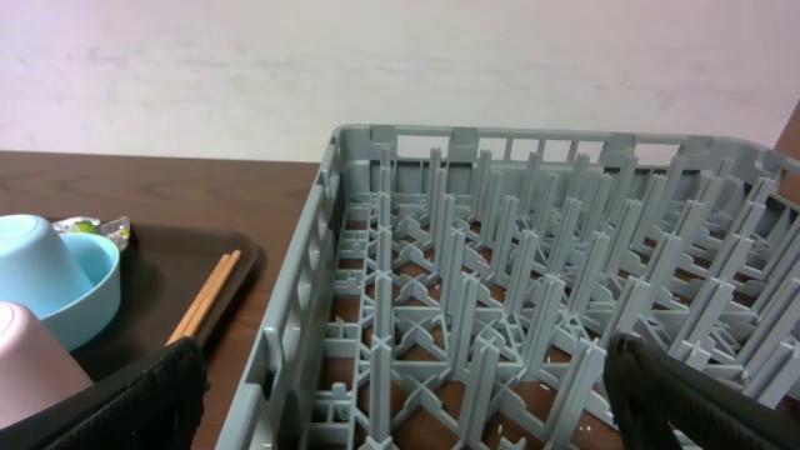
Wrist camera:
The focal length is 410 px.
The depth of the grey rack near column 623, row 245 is fifteen inches.
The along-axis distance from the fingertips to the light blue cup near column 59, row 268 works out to seven inches.
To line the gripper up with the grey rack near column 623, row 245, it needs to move eight inches to the right.
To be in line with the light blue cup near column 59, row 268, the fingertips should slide ten inches to the left.
